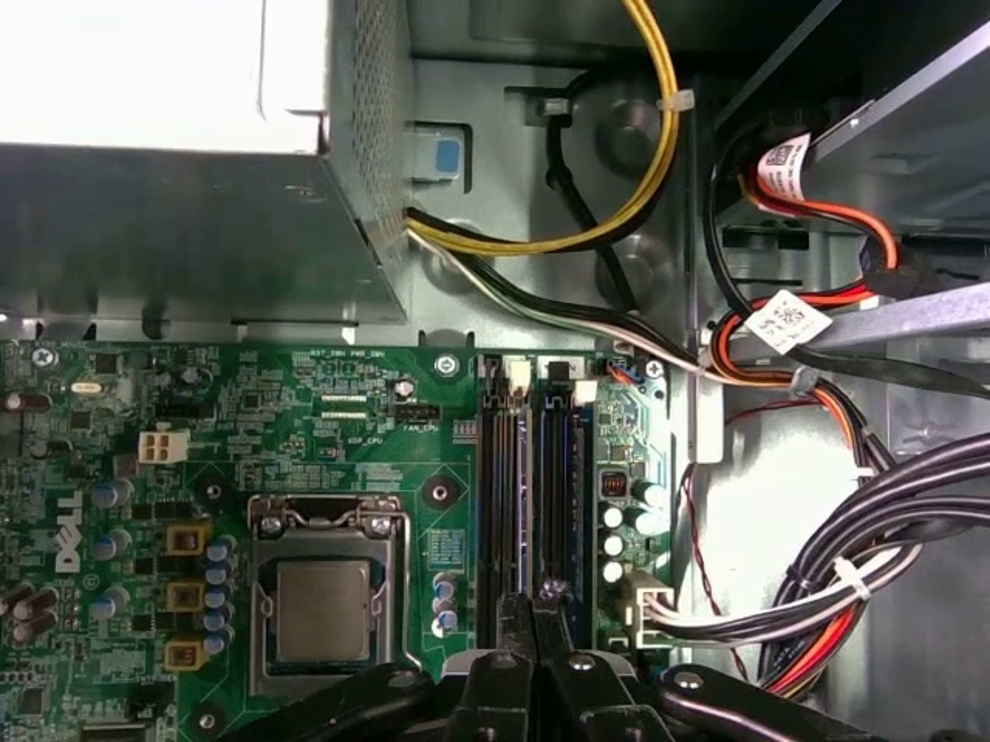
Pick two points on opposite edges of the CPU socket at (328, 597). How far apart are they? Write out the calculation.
Real size ≈ 4.8 cm
Opposite edges: (252, 597), (401, 597)
Size in the image = 401 - 252 = 149 px
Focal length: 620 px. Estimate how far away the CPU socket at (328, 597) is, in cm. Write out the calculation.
Distance from the camera = focal length * real size / size in the image = 620 * 4.8 / 149 = 20.0 cm
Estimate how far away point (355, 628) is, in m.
0.20
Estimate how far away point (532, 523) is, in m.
0.21
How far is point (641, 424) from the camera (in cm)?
21.7
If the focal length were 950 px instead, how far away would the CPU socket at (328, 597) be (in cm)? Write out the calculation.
Distance from the camera = focal length * real size / size in the image = 950 * 4.8 / 149 = 30.6 cm
